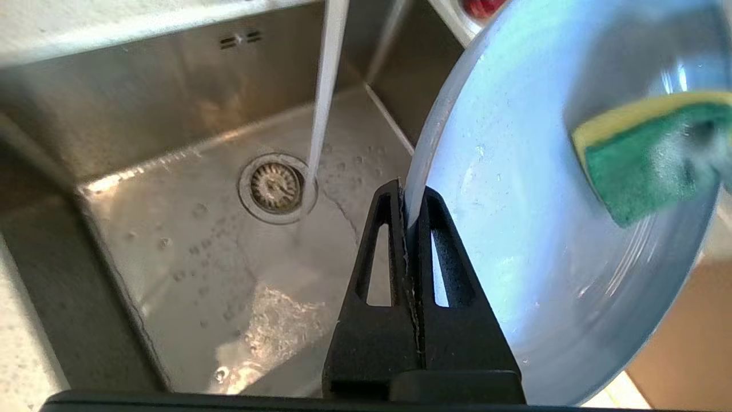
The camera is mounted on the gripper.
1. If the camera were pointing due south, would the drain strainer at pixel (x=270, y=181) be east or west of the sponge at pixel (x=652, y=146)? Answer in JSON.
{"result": "east"}
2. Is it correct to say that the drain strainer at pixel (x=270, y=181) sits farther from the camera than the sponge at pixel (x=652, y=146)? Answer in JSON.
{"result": "yes"}
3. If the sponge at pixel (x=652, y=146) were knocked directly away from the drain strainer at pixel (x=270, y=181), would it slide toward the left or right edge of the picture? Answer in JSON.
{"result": "right"}
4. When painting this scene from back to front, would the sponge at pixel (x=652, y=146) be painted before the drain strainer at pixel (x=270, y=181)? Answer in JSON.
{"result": "no"}
